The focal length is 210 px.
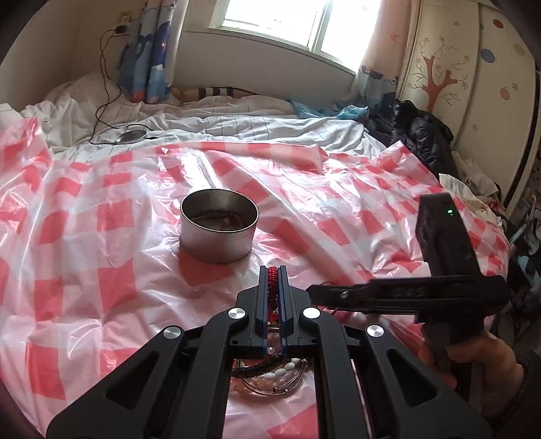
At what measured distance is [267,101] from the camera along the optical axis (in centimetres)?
94.1

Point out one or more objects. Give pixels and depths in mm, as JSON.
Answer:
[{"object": "metal tin", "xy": [219, 233], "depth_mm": 212}]

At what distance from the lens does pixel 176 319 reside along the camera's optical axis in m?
0.17

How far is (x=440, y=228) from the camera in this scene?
0.405ft

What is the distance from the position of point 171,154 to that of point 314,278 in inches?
15.05

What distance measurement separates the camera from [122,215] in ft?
0.78

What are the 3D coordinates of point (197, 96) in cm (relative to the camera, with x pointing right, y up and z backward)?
(-33.3, 57.9, -81.3)

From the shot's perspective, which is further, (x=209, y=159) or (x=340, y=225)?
(x=209, y=159)

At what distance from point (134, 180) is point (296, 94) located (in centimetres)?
112.1

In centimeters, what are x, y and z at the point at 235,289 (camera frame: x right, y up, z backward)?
(-3.6, -7.5, -21.3)

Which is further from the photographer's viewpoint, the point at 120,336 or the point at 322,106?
the point at 322,106

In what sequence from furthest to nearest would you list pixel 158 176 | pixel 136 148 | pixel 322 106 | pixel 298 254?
pixel 322 106
pixel 136 148
pixel 158 176
pixel 298 254

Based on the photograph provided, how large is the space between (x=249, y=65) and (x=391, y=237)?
106.2cm

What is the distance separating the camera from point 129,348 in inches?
5.06

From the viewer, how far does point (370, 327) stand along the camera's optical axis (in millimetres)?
65

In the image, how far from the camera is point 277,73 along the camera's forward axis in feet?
3.16

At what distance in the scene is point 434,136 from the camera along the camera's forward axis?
69.6 centimetres

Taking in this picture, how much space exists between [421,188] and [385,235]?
0.41 m
